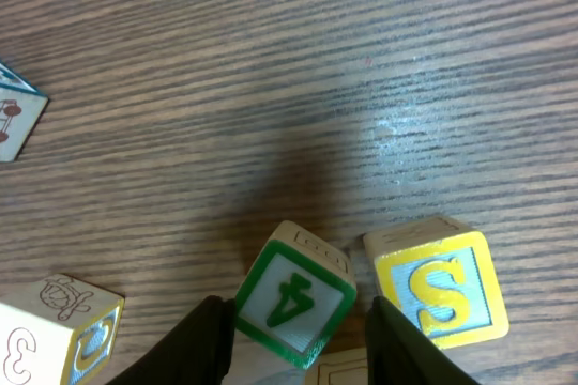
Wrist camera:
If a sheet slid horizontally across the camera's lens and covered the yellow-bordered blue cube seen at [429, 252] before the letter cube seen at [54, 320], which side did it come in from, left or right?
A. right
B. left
A
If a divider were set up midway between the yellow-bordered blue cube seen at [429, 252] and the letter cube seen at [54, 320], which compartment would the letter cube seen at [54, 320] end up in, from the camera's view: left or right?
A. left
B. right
A
